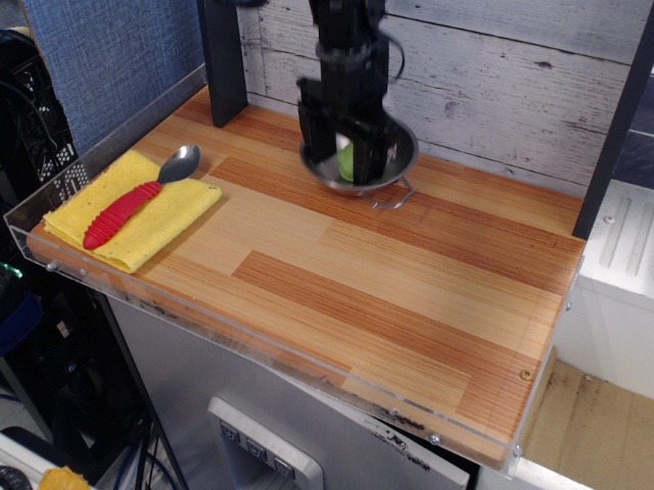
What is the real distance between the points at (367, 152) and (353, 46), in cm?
7.7
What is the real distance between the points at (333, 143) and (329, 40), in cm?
11.5
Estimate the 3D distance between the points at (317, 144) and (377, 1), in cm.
13.3
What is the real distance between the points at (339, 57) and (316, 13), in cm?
3.6
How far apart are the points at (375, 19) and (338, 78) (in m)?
0.047
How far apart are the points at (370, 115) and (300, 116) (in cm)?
7.0
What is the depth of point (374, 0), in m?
0.419
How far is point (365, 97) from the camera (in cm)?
46.7
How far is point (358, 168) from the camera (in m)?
0.480
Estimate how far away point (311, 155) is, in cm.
52.3
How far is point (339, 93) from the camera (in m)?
0.455
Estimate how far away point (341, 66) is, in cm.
43.8
